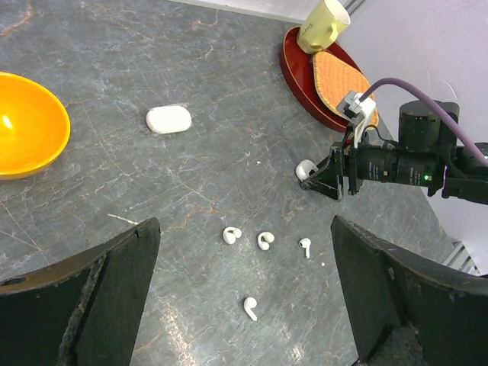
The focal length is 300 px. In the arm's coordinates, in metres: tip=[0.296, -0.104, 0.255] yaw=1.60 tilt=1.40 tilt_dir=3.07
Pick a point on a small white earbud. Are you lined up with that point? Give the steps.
Small white earbud: pixel (264, 238)
Spot straight below the gripper: (139, 290)
Error right in the picture: about 0.170 m
Error up in the picture: about 0.088 m
Picture right, in the arm's axes = (cos(yaw), sin(yaw)) = (cos(1.60), sin(1.60)) = (-0.029, 1.000)
Picture up, in the arm's axes = (-sin(yaw), cos(yaw)) = (-1.000, -0.029)
Move = error right * picture right + error up * picture up = 0.170 * (-0.029, 1.000) + 0.088 * (-1.000, -0.029) = (-0.093, 0.167) m
New position = tip + move = (0.296, -0.104) + (-0.093, 0.167) = (0.203, 0.063) m
Length of the move = sqrt((-0.093)^2 + 0.167^2) = 0.191 m
Lined up (within 0.02 m)? 0.191 >= 0.02, so no
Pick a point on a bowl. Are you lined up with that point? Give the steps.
Bowl: pixel (34, 118)
Spot straight below the gripper: (139, 290)
Error right in the picture: about -0.146 m
Error up in the picture: about 0.160 m
Picture right, in the arm's axes = (cos(yaw), sin(yaw)) = (cos(1.60), sin(1.60)) = (-0.029, 1.000)
Picture up, in the arm's axes = (-sin(yaw), cos(yaw)) = (-1.000, -0.029)
Move = error right * picture right + error up * picture up = -0.146 * (-0.029, 1.000) + 0.160 * (-1.000, -0.029) = (-0.156, -0.151) m
New position = tip + move = (0.296, -0.104) + (-0.156, -0.151) = (0.140, -0.255) m
Length of the move = sqrt((-0.156)^2 + (-0.151)^2) = 0.217 m
Lined up (within 0.02 m)? 0.217 >= 0.02, so no
